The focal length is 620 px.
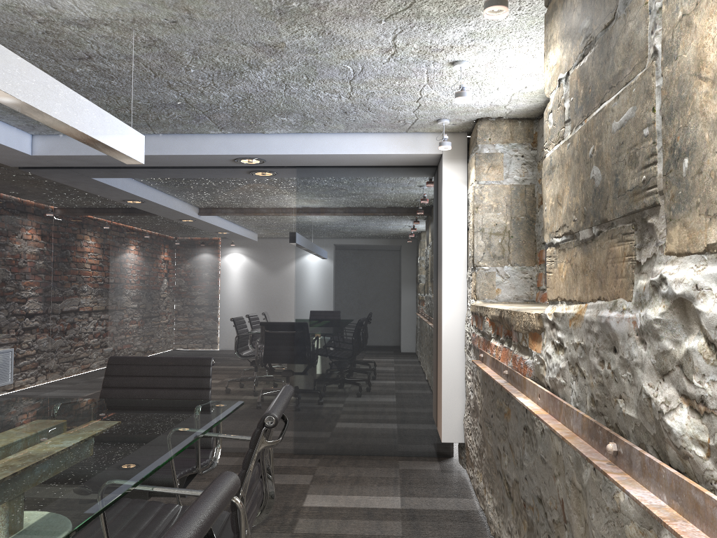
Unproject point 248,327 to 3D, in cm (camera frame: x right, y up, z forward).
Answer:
(-77, -41, 439)

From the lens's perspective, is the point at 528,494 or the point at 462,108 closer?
the point at 528,494

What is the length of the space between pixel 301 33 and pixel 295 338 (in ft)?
7.75

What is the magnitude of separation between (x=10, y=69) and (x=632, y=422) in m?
1.68

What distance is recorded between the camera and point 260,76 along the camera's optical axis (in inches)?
116

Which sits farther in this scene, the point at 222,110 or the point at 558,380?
the point at 222,110

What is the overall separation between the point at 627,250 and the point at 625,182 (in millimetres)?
139

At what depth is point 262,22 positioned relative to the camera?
2352 mm

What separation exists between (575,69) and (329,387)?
3.09m

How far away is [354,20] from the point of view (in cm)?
233

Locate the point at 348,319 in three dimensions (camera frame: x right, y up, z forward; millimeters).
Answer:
(-71, -354, 4325)

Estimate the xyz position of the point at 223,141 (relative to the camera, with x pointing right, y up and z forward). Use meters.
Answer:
(-0.88, 0.83, 4.03)

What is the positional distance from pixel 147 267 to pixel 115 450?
2975 mm

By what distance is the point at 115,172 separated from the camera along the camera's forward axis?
448 centimetres

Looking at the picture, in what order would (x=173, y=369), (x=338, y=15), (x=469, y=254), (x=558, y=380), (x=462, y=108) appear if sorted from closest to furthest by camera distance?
(x=558, y=380)
(x=338, y=15)
(x=173, y=369)
(x=462, y=108)
(x=469, y=254)

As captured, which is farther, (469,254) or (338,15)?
(469,254)

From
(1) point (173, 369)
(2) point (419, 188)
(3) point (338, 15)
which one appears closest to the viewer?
(3) point (338, 15)

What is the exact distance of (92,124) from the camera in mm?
2019

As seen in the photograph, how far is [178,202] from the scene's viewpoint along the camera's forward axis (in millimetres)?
4444

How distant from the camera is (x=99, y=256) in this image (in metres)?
4.46

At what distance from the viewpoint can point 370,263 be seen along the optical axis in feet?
14.2

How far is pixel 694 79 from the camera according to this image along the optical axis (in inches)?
39.1

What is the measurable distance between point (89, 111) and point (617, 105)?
5.18ft
